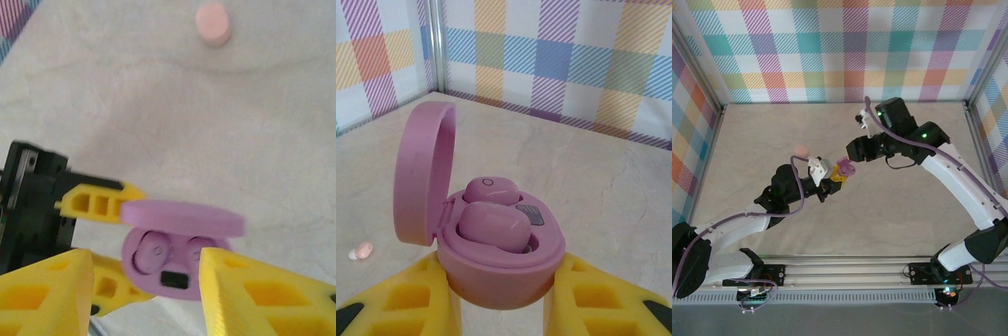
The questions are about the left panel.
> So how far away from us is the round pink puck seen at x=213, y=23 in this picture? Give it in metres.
0.410 metres.
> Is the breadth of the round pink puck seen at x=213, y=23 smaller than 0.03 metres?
No.
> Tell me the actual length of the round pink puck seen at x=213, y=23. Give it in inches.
2.4 inches.
